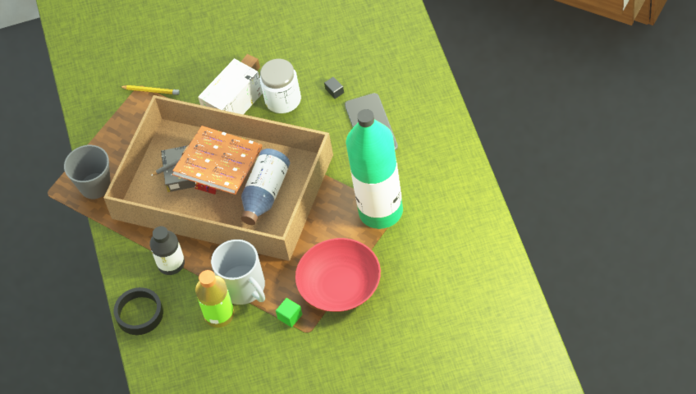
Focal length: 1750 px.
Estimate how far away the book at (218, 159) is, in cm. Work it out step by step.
Real size ≈ 12.9 cm
Endpoints: (186, 150), (249, 169)
Size in pixels = √((249 - 186)² + (169 - 150)²) = 66 px
Distance = focal length × real size / size in pixels = 1750 × 12.9 / 66 = 342.0 cm
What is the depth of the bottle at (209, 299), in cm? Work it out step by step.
Real size ≈ 5.6 cm
Endpoints: (200, 303), (228, 293)
Size in pixels = √((228 - 200)² + (303 - 293)²) = 30 px
Distance = focal length × real size / size in pixels = 1750 × 5.6 / 30 = 326.7 cm
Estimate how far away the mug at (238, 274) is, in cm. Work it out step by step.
Real size ≈ 12.4 cm
Endpoints: (229, 240), (247, 303)
Size in pixels = √((247 - 229)² + (303 - 240)²) = 66 px
Distance = focal length × real size / size in pixels = 1750 × 12.4 / 66 = 328.8 cm
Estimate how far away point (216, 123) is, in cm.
355.6
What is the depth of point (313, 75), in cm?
364.0
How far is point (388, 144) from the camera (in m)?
3.222
